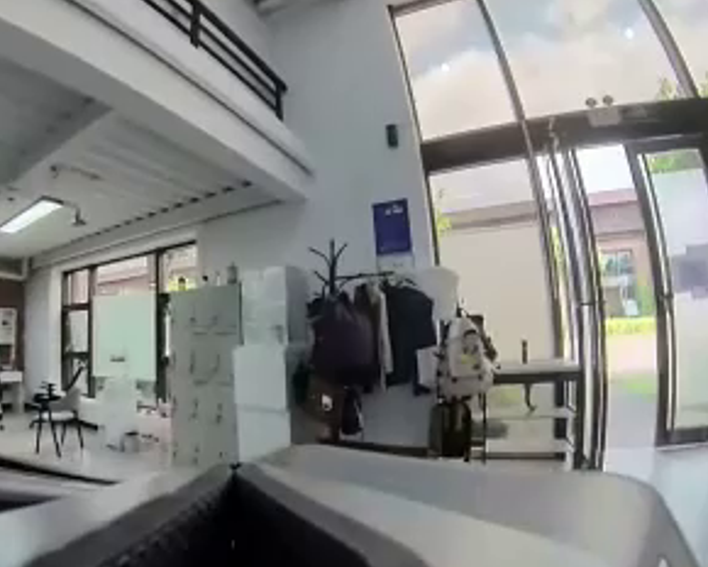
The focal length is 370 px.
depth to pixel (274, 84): 11.3ft
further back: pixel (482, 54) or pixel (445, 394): Pixel (482, 54)
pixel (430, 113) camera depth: 11.2ft
